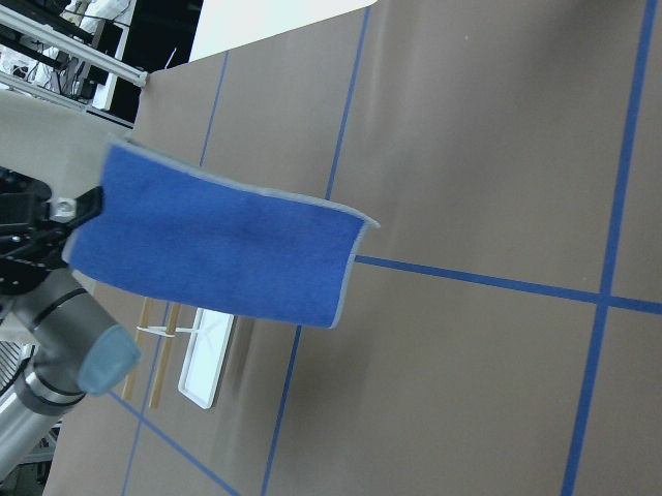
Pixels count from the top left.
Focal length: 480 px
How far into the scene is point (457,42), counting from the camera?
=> 63.1 centimetres
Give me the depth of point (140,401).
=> 101.6 centimetres
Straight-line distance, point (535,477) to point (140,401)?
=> 82.4 centimetres
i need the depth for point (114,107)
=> 188.6 centimetres
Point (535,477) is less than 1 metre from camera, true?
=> Yes
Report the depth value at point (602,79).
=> 49.7 centimetres
